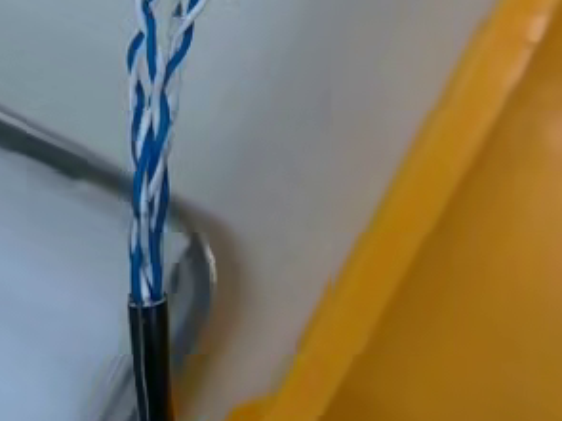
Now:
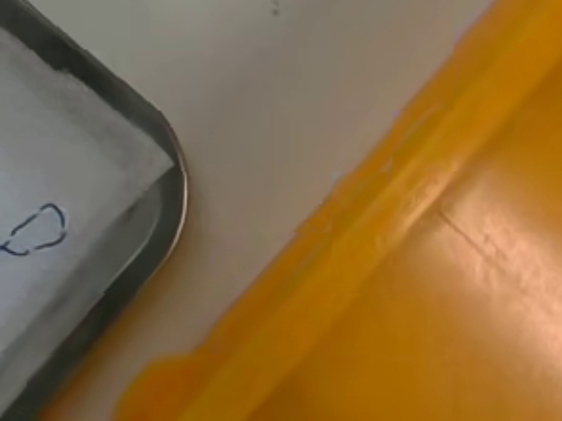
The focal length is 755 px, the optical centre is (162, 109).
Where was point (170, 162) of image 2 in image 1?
[187, 240]
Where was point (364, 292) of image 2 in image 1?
[418, 311]
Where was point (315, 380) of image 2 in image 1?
[388, 400]
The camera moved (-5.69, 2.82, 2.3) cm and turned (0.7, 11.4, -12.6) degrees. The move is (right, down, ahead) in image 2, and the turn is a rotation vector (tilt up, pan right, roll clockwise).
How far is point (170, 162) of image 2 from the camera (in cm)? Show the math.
Match in image 1: (187, 240)
Lens distortion: small
Corrected for the turn = (187, 240) rotated by (-0.7, -11.4, 12.6) degrees = (6, 237)
Parallax in x = 6 - 170 = -164 px
Pixels from centre = 6 - 162 = -156 px
Depth = (focal length * move right - pixels from centre * move ahead) / parallax = (755 * (-5.69) - (-156) * 2.3) / (-164) = (-4295.95 - (-358.8)) / (-164) = -3937.15 / (-164) = 24.0 cm
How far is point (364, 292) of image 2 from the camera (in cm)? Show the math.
Match in image 1: (418, 311)
Lens distortion: small
Corrected for the turn = (418, 311) rotated by (-0.7, -11.4, 12.6) degrees = (212, 346)
Parallax in x = 212 - 364 = -152 px
Pixels from centre = 212 - 162 = 50 px
Depth = (focal length * move right - pixels from centre * move ahead) / parallax = (755 * (-5.69) - 50 * 2.3) / (-152) = (-4295.95 - 115) / (-152) = -4410.95 / (-152) = 29.0 cm
